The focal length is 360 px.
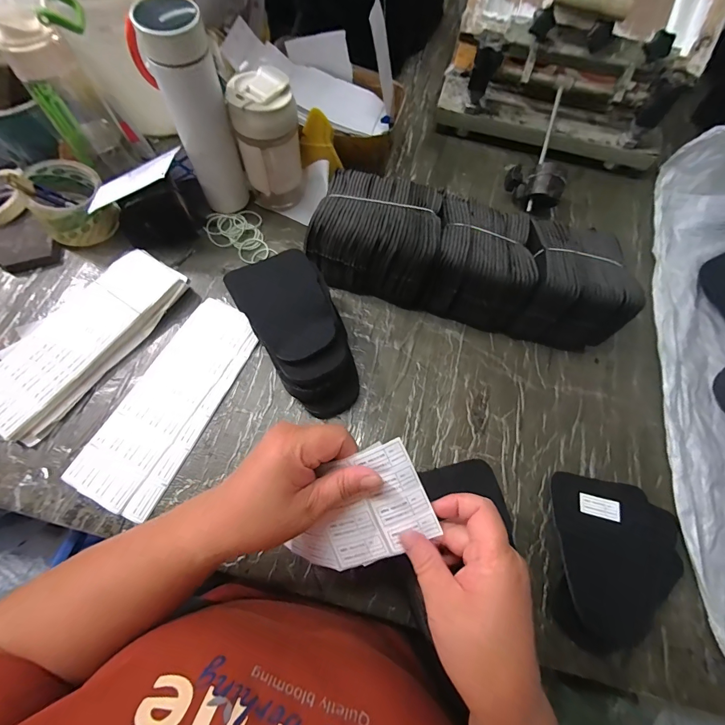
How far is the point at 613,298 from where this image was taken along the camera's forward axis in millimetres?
396

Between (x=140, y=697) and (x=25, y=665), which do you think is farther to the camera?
(x=25, y=665)

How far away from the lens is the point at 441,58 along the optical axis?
0.671 metres

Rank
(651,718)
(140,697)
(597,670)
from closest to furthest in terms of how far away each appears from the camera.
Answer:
(140,697) → (597,670) → (651,718)

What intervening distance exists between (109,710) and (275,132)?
531 millimetres

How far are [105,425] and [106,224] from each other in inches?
10.92

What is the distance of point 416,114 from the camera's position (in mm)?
631

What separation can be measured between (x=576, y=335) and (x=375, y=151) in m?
0.380

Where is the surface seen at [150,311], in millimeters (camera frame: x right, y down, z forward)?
(-270, -65, 452)

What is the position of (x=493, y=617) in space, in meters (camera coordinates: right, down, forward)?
(0.077, 0.150, 0.209)

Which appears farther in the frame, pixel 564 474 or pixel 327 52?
pixel 327 52

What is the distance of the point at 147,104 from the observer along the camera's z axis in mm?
526

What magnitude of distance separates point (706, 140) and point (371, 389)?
0.568 meters

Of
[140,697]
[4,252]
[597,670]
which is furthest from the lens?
[4,252]

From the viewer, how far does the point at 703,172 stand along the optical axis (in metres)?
0.515

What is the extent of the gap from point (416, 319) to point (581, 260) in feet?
0.682

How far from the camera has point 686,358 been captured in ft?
1.560

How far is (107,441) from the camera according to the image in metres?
0.403

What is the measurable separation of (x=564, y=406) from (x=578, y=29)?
0.507m

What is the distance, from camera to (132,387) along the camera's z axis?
1.417ft

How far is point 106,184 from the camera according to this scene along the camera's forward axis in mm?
456

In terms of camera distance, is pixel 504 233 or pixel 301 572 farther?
pixel 504 233

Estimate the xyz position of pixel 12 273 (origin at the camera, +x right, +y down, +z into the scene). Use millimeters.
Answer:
(-463, -118, 470)
